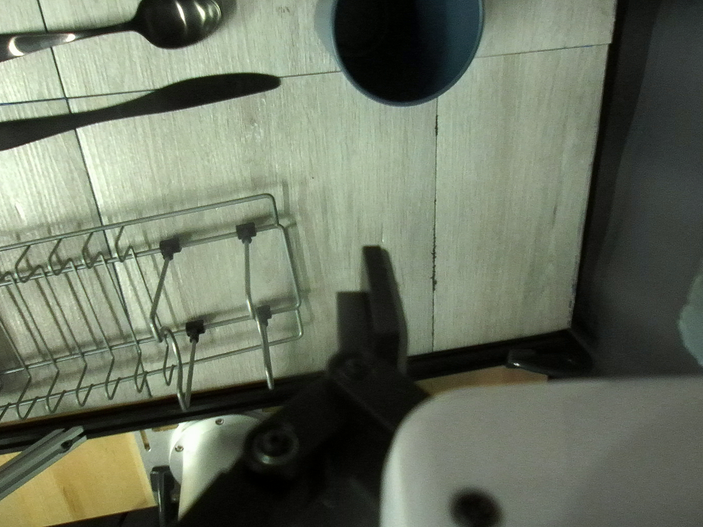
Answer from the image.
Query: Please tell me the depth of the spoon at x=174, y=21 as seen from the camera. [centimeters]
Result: 38.7
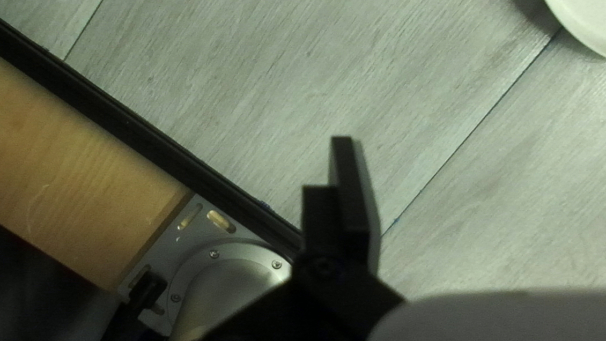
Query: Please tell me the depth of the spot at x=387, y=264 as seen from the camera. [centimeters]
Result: 52.3
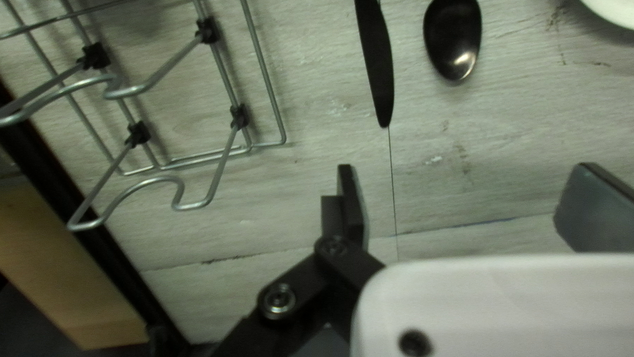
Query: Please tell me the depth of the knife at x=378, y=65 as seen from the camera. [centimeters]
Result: 28.4
